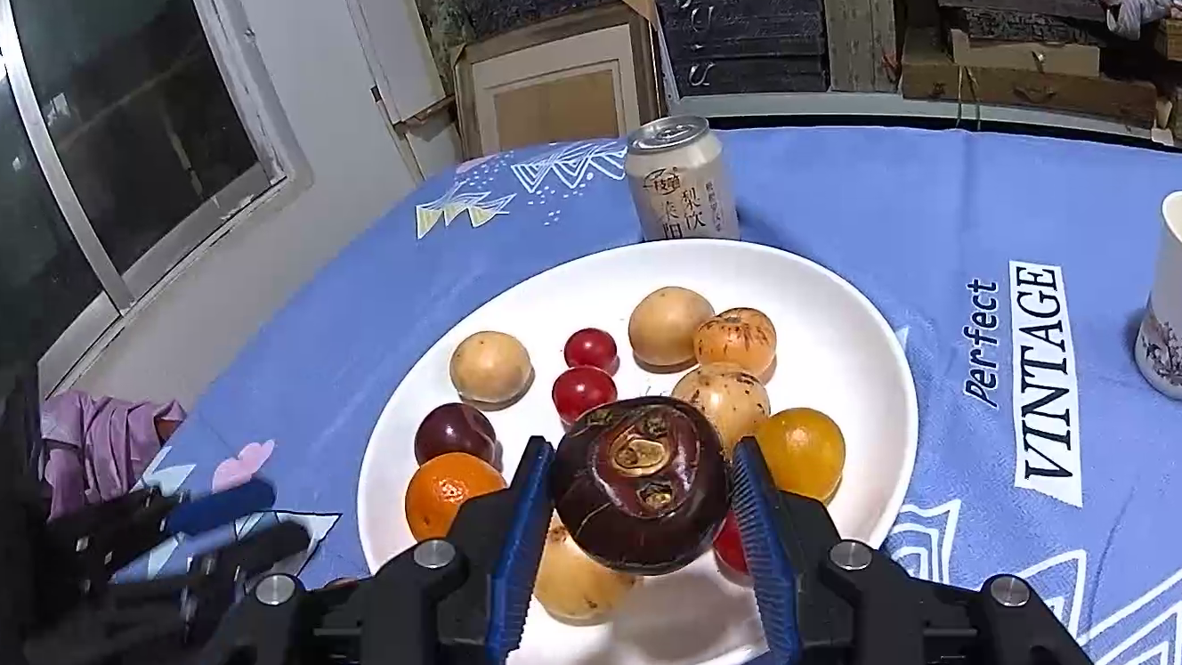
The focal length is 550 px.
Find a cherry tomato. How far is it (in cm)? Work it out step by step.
Pixel: (579, 390)
Opposite edges: (554, 404), (608, 375)
Span in the image = sqrt((608 - 554)**2 + (404 - 375)**2) = 61 px
Real span ~ 2.9 cm
Distance = focal length * real span / span in the image = 550 * 2.9 / 61 = 26.1 cm
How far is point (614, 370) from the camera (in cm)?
28.7
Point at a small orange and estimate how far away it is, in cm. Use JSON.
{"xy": [446, 478], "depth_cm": 19.7}
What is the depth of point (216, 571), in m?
0.137
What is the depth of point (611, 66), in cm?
121.5
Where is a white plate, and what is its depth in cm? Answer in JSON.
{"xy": [684, 627], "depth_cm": 17.2}
